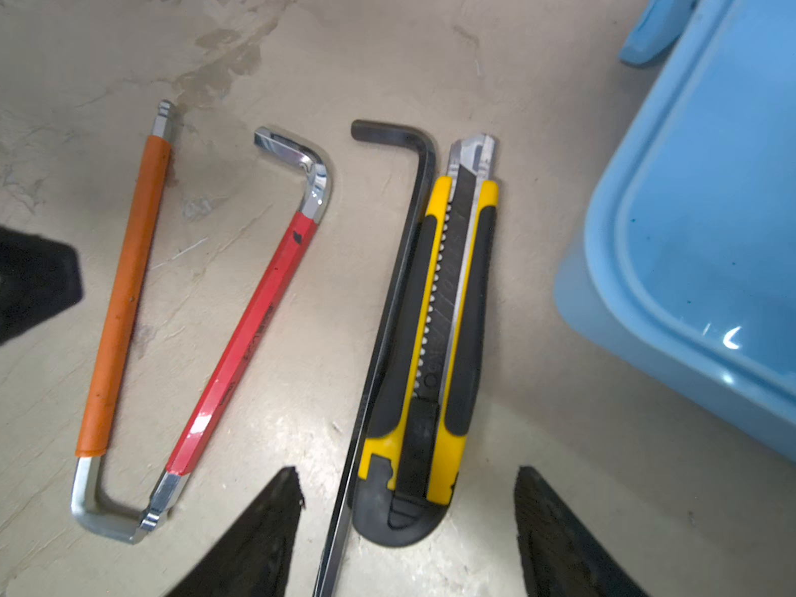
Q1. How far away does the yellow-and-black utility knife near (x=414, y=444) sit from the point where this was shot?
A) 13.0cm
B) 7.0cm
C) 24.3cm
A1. A) 13.0cm

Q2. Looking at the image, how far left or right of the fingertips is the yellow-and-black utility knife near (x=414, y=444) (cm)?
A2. Right by 0.4cm

